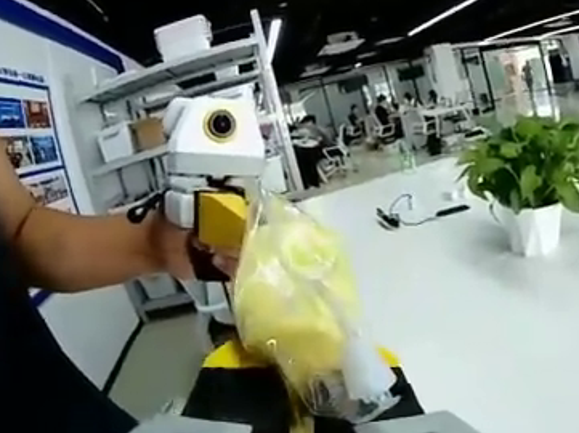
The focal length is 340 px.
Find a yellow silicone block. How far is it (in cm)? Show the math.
Location: (222, 210)
Endpoints: (222, 193), (222, 247)
Apparent size = 247 − 193 = 54 px
Physical size ≈ 2.7 cm
Distance from the camera = focal length × physical size ÷ apparent size = 340 × 2.7 ÷ 54 = 17.0 cm
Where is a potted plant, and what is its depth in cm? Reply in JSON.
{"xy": [538, 165], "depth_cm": 56.7}
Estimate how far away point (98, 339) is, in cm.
168.2
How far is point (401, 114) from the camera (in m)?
5.362
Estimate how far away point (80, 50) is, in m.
2.338
